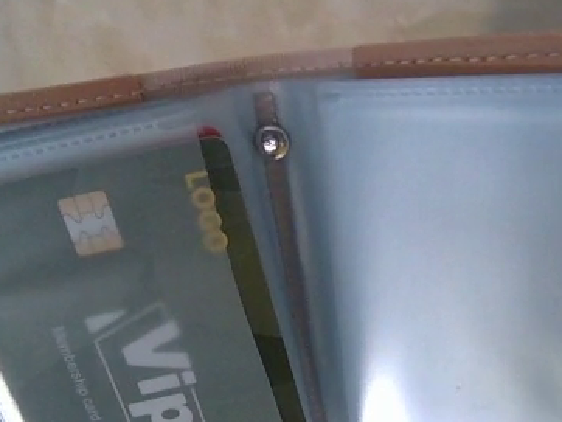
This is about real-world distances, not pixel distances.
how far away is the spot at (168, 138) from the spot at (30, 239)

Around 3.0 cm.

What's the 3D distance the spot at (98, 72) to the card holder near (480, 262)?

approx 14.7 cm

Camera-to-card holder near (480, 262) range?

9.8 cm or so.

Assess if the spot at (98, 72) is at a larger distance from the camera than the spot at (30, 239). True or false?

True

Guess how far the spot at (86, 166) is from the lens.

The spot at (86, 166) sits about 10.6 cm away.

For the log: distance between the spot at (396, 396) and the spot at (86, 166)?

It's about 7.2 cm.

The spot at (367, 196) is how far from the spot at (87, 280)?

Roughly 5.1 cm in a straight line.

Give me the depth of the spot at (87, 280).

I'd estimate 10.9 cm.

